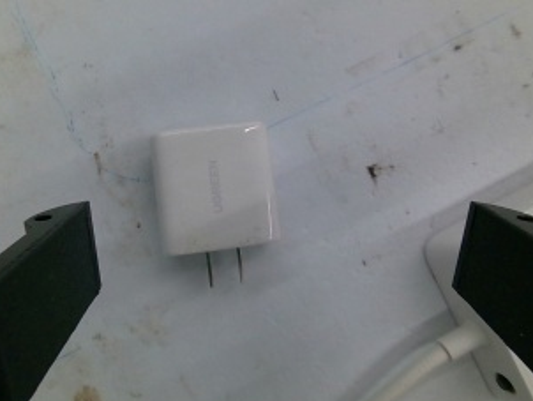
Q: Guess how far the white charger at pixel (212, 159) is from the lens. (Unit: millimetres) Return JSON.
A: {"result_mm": 149}
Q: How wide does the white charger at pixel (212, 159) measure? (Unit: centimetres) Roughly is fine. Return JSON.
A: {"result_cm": 5}
